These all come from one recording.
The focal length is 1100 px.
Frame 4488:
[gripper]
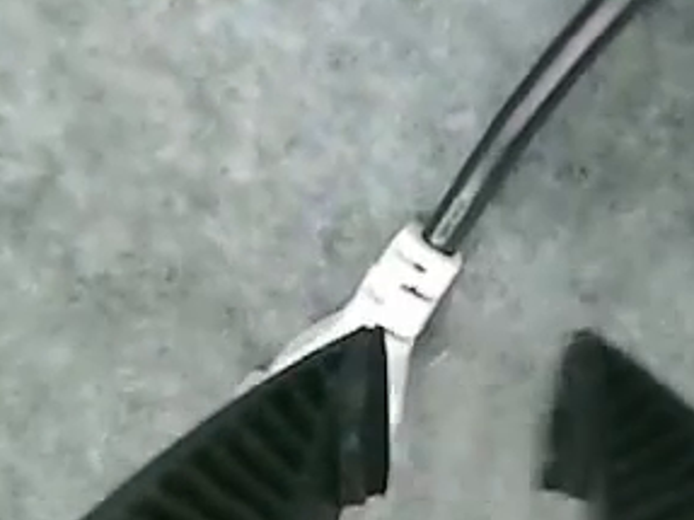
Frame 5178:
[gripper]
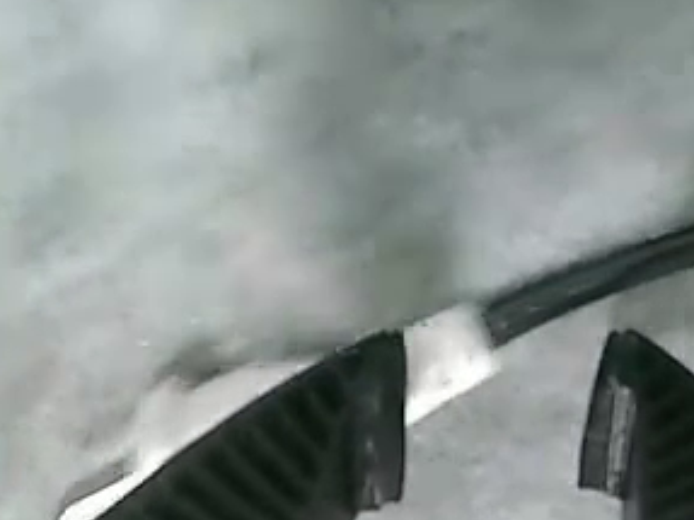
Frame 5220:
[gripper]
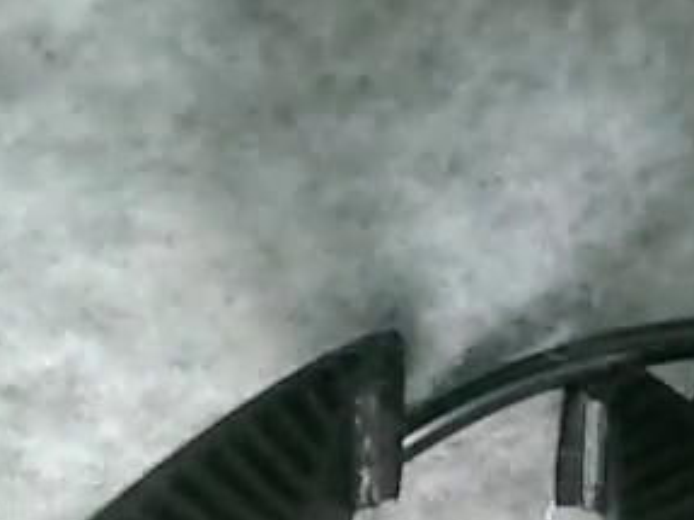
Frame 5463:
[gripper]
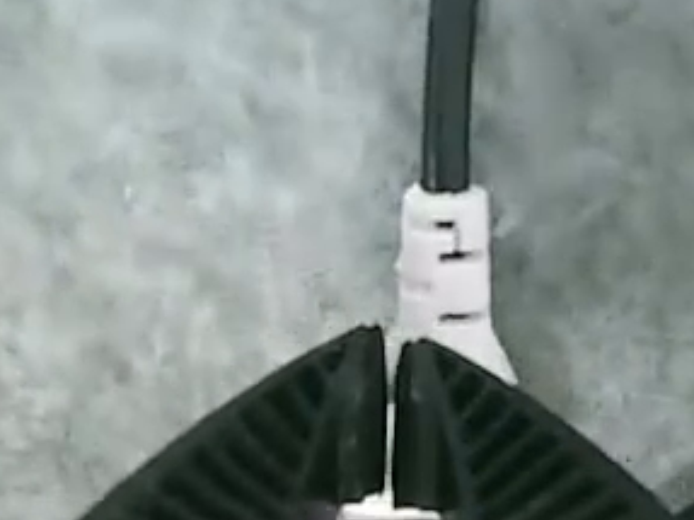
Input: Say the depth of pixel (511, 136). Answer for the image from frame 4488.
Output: 147 mm
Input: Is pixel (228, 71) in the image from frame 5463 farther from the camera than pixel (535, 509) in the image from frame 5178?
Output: no
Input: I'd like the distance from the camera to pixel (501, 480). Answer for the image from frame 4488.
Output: 180 mm
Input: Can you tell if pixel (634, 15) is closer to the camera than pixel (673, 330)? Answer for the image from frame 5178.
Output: yes
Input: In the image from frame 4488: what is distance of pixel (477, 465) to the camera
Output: 179 mm
